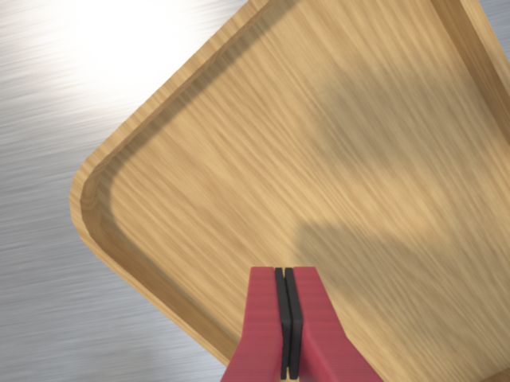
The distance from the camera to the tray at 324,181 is 128 millimetres.
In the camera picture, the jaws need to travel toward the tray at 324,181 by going up.
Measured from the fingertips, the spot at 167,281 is 76 millimetres away.
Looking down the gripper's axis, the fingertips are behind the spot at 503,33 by 49 millimetres.
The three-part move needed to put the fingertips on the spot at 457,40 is 65 millimetres right, 76 millimetres up and 44 millimetres forward.
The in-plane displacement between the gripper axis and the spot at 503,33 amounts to 85 millimetres right and 79 millimetres up.
